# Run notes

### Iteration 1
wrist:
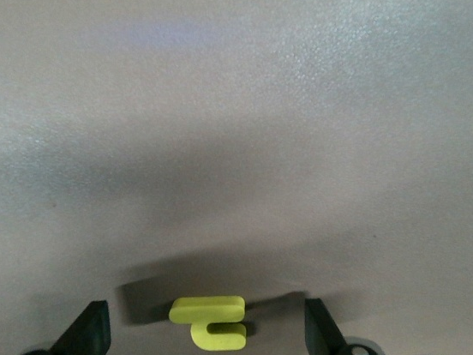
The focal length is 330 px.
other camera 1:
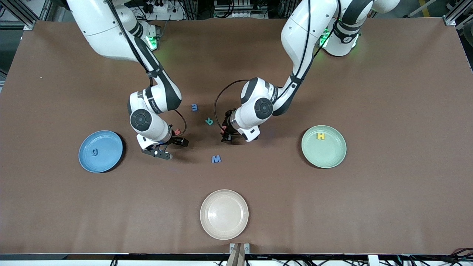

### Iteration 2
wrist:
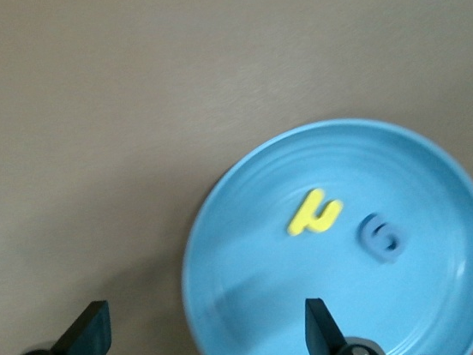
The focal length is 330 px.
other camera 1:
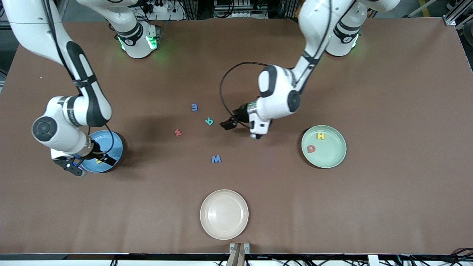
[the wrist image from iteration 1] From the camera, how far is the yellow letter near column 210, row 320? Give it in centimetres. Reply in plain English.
Estimated at 14.6 cm.

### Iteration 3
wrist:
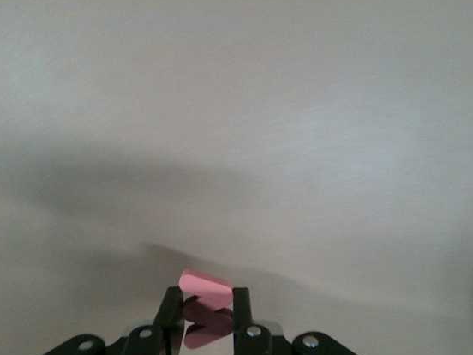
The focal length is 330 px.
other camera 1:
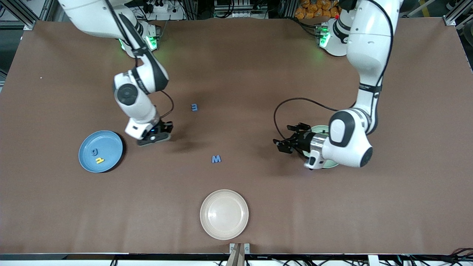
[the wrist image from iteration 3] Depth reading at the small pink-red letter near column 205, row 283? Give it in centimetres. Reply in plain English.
Depth: 14.5 cm.
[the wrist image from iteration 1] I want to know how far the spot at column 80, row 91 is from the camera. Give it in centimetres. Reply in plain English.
That's 13.3 cm.
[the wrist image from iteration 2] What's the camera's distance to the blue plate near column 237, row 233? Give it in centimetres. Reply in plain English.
It's about 21.8 cm away.
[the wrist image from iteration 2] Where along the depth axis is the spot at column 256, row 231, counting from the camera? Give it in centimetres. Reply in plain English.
Roughly 22.0 cm.
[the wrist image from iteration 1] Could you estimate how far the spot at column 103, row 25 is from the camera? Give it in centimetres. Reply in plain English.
Its depth is about 12.8 cm.
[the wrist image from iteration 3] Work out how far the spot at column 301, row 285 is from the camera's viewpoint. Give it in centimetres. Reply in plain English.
The depth is 21.1 cm.
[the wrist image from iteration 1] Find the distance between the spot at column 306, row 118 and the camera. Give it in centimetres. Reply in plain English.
I'd say 13.6 cm.
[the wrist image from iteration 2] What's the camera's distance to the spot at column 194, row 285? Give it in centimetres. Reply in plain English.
Around 20.3 cm.
